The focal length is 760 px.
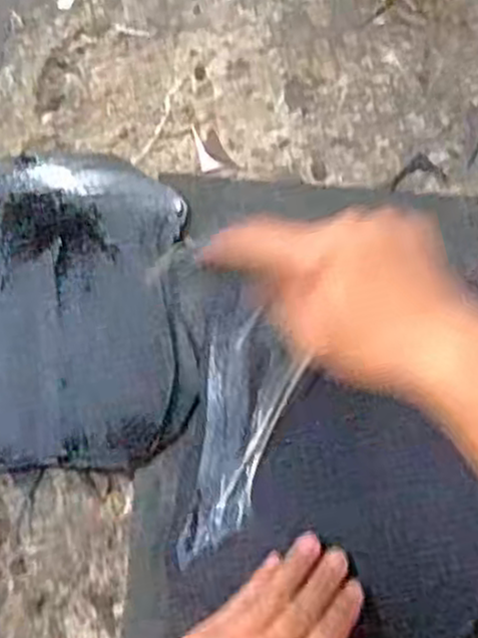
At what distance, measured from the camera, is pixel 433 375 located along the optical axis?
0.383 metres

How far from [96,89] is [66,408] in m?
0.313

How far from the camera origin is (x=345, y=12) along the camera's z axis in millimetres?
769

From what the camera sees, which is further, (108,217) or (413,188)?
(413,188)

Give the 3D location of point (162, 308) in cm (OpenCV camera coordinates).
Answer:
(-6.4, -1.0, 63.7)

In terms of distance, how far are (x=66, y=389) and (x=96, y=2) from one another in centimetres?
39.7

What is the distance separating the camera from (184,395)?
2.031 feet

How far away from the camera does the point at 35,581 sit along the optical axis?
0.578 metres

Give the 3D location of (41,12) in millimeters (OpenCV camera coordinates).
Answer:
(-197, -306, 720)

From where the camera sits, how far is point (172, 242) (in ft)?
2.180

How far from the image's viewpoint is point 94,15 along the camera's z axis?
2.413 ft

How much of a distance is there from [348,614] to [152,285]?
0.969 feet

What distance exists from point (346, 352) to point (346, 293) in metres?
0.031

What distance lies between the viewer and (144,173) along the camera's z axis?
0.696 metres

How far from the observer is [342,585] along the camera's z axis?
48.2 cm

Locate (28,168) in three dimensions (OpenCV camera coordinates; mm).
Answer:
(-190, -136, 663)

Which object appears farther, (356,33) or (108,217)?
(356,33)

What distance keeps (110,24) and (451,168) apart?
36.5 centimetres

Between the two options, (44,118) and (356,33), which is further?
(356,33)

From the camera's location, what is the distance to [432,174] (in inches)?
28.82

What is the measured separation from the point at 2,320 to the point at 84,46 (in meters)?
0.295
